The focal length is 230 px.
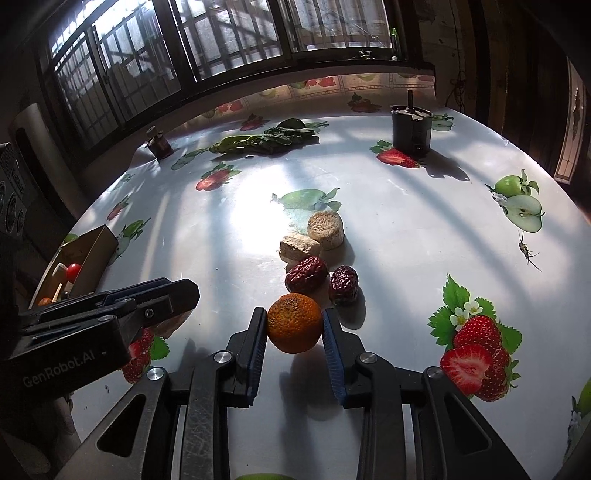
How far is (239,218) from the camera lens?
0.751 feet

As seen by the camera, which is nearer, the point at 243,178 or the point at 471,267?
the point at 471,267

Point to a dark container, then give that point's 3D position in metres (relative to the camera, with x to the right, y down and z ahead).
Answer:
[411, 126], at (0.153, -0.163, 0.226)

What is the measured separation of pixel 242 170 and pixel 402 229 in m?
0.233

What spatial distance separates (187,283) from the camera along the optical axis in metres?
0.122

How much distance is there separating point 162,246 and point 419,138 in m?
0.345

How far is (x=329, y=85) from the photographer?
0.419 metres

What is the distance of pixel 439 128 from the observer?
0.295 metres

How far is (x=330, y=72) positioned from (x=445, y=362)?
119.9cm

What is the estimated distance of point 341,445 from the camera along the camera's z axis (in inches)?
3.42

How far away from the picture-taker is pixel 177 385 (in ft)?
0.212

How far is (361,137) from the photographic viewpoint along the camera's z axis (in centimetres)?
31.0

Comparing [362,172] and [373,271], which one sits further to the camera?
[362,172]

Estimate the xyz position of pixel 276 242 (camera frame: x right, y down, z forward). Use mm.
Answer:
(-13, -11, 195)

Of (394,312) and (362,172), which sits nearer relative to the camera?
(394,312)

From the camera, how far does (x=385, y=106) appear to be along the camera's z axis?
1.325ft

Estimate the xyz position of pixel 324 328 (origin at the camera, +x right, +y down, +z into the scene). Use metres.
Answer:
(0.017, 0.038, 0.112)

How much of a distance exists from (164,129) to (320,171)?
1318 mm
